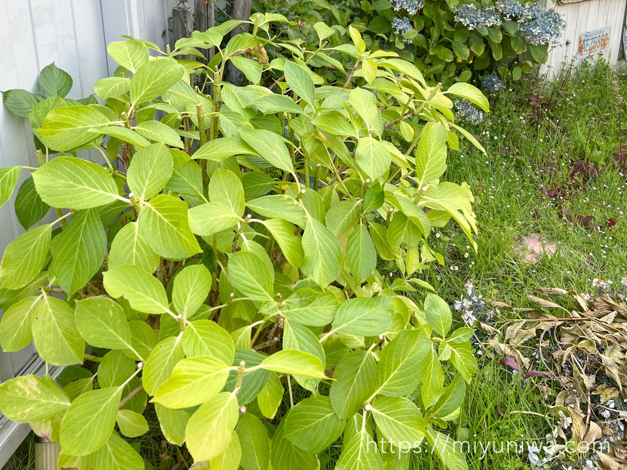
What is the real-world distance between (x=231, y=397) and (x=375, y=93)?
1.87 metres

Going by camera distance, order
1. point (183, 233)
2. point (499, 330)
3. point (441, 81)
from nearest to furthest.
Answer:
point (183, 233), point (499, 330), point (441, 81)

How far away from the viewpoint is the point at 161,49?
2.04 metres

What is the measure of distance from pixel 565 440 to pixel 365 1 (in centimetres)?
243

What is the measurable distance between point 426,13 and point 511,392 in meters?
2.32

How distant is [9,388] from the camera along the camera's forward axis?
0.97 metres

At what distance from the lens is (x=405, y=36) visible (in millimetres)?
2910

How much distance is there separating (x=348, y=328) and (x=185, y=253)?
335mm

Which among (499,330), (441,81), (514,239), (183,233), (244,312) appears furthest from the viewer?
(441,81)

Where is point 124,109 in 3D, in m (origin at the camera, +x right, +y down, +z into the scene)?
(-0.49, -0.32, 1.36)

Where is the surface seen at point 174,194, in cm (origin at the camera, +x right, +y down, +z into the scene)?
(-31, -9, 117)

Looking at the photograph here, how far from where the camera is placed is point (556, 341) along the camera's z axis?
1.97 meters

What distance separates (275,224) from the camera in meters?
1.08

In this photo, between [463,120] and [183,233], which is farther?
[463,120]

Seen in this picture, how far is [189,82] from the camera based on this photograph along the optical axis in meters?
1.45

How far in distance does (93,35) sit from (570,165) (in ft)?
9.61

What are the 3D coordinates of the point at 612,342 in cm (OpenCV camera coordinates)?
(110, 39, 193)

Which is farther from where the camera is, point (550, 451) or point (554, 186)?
point (554, 186)

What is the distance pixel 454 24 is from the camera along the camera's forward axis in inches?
131

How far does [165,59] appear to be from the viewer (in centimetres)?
114

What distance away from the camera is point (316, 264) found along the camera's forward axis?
3.43ft

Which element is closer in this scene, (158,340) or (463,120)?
(158,340)

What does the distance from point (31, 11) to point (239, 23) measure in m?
0.55
